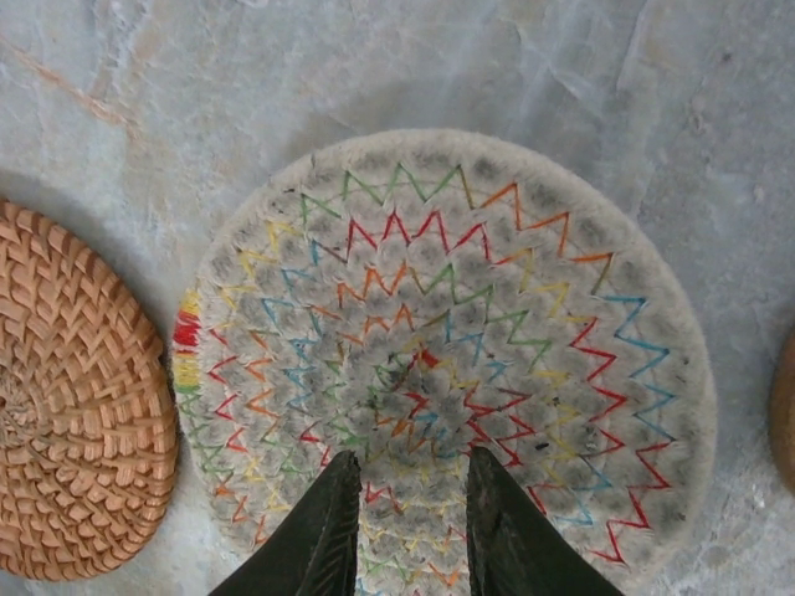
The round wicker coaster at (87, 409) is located 8.2 centimetres from the end effector's fingertips.
